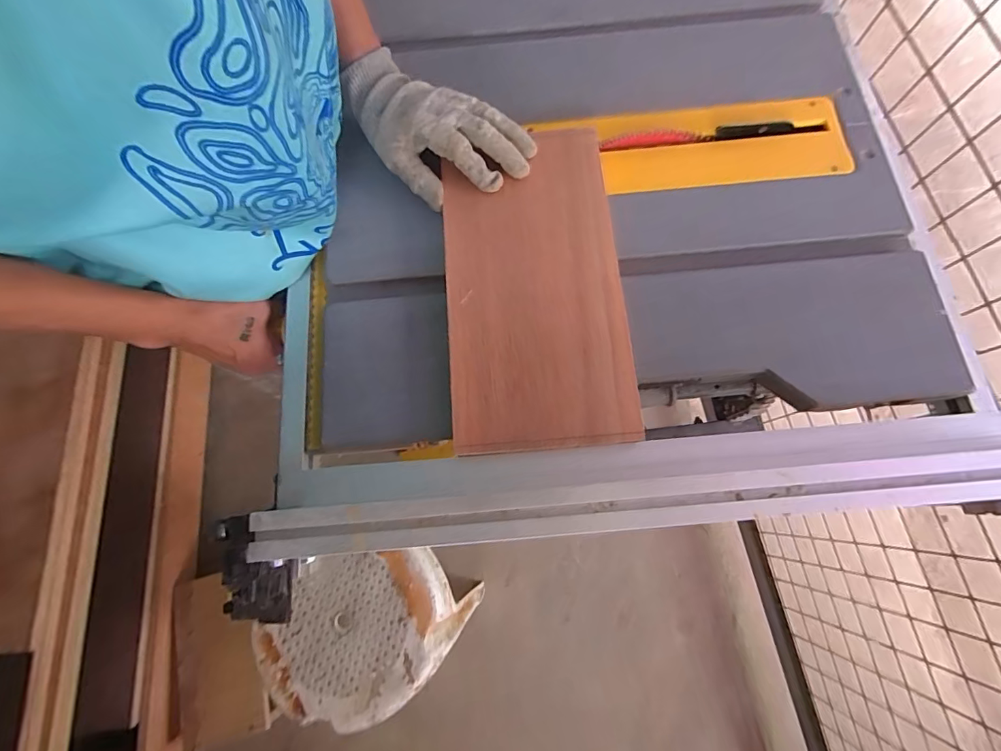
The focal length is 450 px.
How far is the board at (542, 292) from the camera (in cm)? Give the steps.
Endpoints: (538, 132), (565, 447)
Actual size: about 28.0 cm
Apparent size = sqrt((565 - 538)^2 + (447 - 132)^2) = 316 px
Distance from the camera = focal length * actual size / apparent size = 450 * 28.0 / 316 = 39.9 cm
